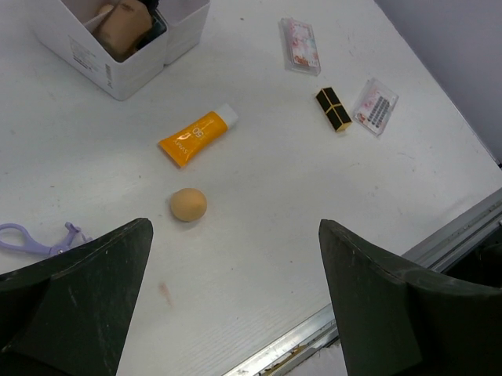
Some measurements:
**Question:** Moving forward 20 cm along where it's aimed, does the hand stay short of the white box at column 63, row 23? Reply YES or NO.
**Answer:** YES

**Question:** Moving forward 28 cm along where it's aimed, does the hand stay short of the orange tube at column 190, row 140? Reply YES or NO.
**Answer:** NO

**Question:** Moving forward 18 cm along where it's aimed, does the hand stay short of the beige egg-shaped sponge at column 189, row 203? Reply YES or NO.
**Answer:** NO

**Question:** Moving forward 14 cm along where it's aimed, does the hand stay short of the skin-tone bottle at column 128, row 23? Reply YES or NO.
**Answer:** YES

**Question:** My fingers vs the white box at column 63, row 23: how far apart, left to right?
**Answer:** Left 198 mm

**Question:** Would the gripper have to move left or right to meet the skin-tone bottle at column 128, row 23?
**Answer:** Left

